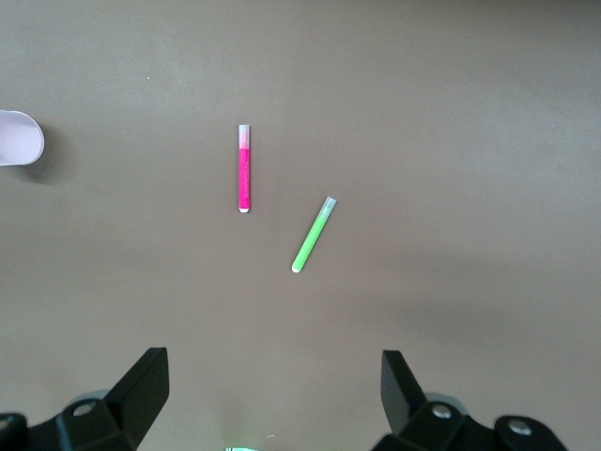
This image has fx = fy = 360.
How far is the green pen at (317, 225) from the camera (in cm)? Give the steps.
Real span ≈ 13.3 cm
Edge pixels: (294, 272), (332, 198)
Span in pixels = √((332 − 294)² + (272 − 198)²) = 83 px
Distance = focal length × real span ÷ span in pixels = 360 × 13.3 ÷ 83 = 57.7 cm
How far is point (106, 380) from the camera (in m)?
0.652
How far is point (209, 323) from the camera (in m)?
0.620
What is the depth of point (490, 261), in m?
0.579
